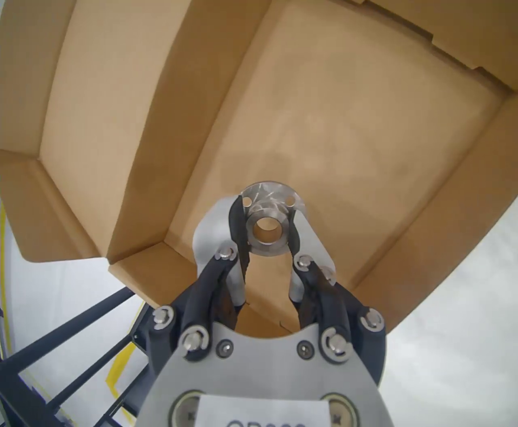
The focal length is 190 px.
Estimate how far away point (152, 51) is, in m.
0.12
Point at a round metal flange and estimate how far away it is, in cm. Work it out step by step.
Position in the image: (268, 199)
Opposite edges: (270, 181), (281, 253)
Span in pixels = sqrt((281 - 270)**2 + (253 - 181)**2) = 73 px
Actual span ~ 5.1 cm
Depth = focal length * actual span / span in pixels = 190 * 5.1 / 73 = 13.3 cm
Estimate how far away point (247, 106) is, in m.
0.17
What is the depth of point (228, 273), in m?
0.09
